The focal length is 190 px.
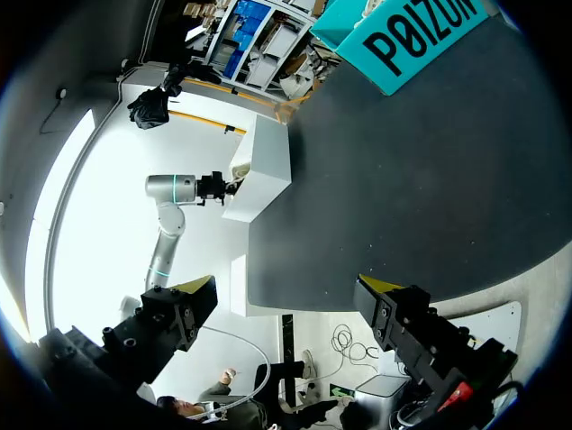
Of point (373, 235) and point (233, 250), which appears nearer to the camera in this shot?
point (373, 235)

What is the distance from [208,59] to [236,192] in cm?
227.8

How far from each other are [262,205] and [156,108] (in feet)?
4.263

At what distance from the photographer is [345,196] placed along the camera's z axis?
38.3 cm

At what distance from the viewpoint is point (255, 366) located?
4.591 feet

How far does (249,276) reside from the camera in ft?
2.558

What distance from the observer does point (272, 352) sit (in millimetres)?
1536

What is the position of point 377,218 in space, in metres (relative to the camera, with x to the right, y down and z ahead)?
(0.157, 0.006, 0.300)

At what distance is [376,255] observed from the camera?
28.6cm

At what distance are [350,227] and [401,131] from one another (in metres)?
0.209

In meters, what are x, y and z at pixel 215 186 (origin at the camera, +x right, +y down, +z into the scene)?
(-0.247, -0.101, 0.631)

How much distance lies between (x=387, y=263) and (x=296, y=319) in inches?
65.58

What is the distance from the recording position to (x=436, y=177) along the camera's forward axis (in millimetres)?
210

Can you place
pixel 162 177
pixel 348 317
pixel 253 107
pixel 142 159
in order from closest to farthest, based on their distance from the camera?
pixel 162 177 → pixel 348 317 → pixel 142 159 → pixel 253 107

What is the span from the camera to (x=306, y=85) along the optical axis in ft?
6.653

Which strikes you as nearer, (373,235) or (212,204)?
(373,235)

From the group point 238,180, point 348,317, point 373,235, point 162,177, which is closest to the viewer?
point 373,235

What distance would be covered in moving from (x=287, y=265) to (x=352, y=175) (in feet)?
1.005

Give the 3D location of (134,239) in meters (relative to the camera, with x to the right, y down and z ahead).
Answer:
(-1.297, 0.213, 1.238)

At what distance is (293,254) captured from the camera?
0.515 meters

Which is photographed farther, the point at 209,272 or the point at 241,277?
the point at 209,272

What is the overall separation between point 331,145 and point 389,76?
23.4 centimetres

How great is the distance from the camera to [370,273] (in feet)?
0.949
